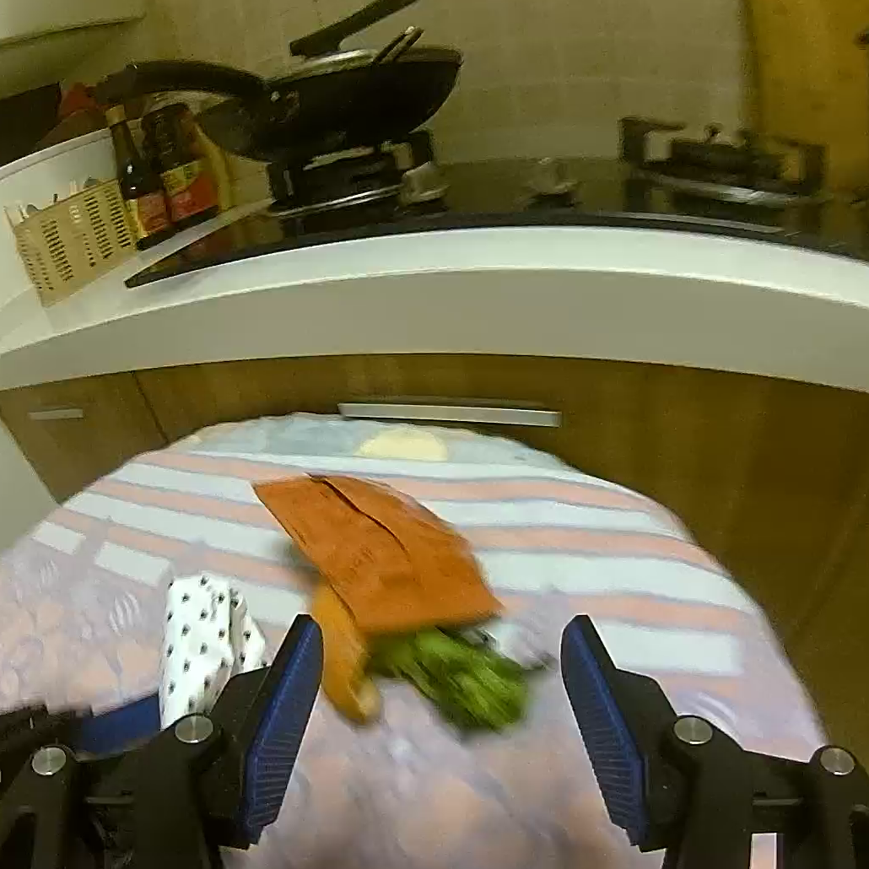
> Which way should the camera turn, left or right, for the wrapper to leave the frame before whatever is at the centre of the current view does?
right
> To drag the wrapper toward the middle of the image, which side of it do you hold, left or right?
right
